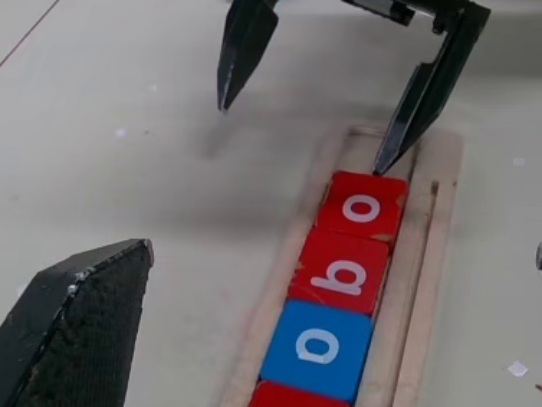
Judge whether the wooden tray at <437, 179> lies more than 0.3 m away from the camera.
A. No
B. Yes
A
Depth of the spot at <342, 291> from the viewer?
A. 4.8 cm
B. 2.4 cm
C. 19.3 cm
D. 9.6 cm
C
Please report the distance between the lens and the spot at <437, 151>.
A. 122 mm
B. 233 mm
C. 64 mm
B
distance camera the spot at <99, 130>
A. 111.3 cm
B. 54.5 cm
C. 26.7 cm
C
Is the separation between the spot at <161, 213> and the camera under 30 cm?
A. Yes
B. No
A
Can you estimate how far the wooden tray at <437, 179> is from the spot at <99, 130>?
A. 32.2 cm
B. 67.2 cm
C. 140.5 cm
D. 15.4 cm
D
